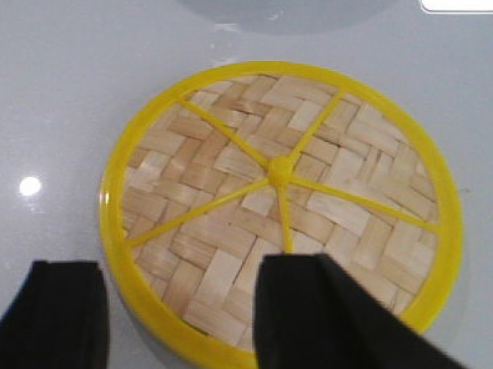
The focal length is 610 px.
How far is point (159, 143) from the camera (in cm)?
40.2
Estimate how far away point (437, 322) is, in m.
0.357
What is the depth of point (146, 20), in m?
0.500
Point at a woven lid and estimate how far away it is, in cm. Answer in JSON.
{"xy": [253, 160], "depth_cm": 37.7}
